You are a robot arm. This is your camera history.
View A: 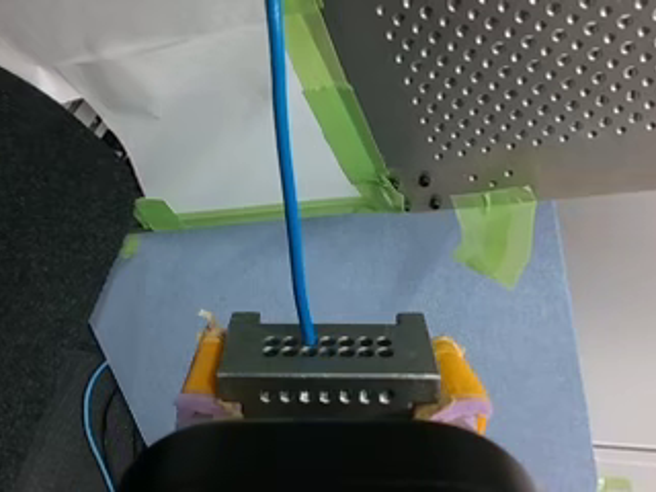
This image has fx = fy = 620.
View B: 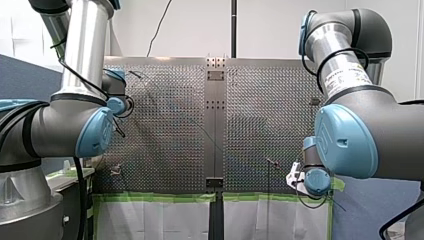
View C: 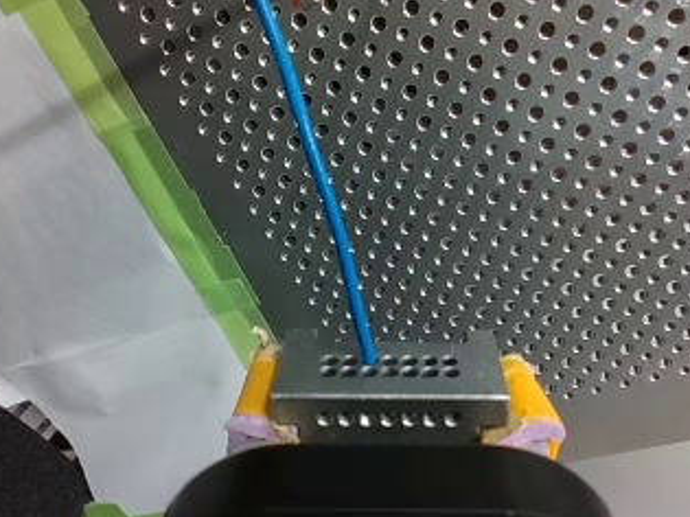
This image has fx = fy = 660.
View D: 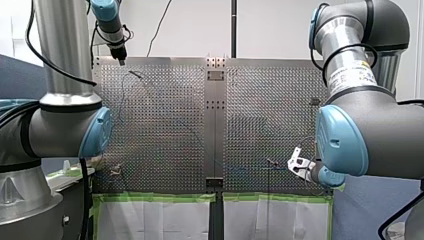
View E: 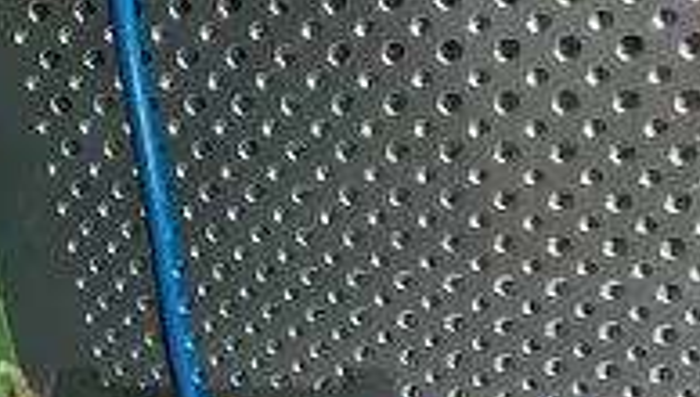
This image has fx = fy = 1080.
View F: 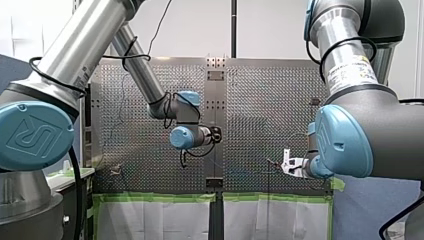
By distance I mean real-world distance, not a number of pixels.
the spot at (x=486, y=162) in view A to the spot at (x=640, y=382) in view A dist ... 44.5 centimetres
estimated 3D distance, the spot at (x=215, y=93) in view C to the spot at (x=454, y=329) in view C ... 22.4 centimetres
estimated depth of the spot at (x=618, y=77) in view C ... 35.0 centimetres
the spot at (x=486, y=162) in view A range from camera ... 52.5 centimetres
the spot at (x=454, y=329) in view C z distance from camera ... 46.4 centimetres
